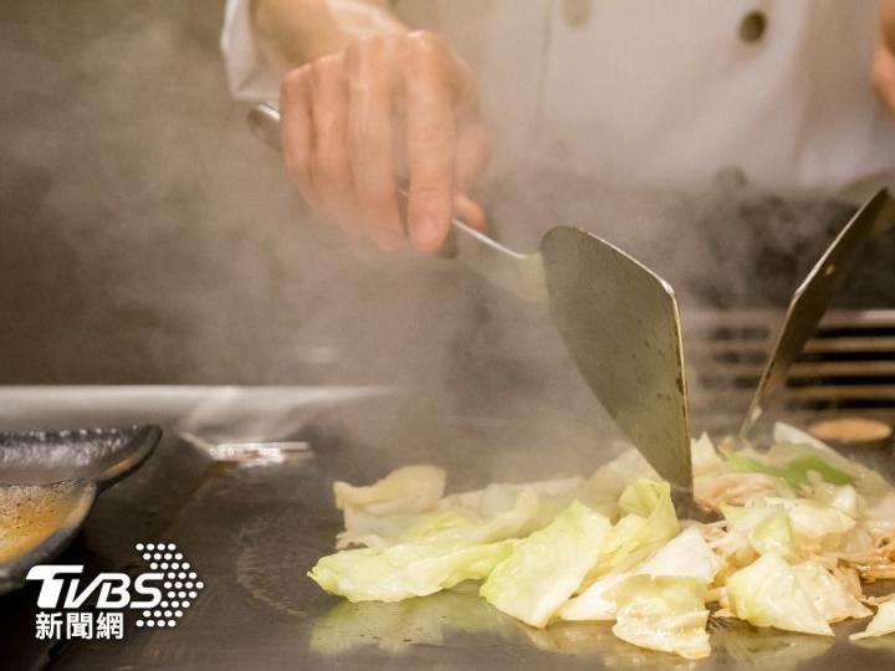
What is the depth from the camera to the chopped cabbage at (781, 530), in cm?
142.6
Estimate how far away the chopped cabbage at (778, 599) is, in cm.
137.4
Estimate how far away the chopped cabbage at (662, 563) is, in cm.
138.6
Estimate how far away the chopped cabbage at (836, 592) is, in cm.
138.8
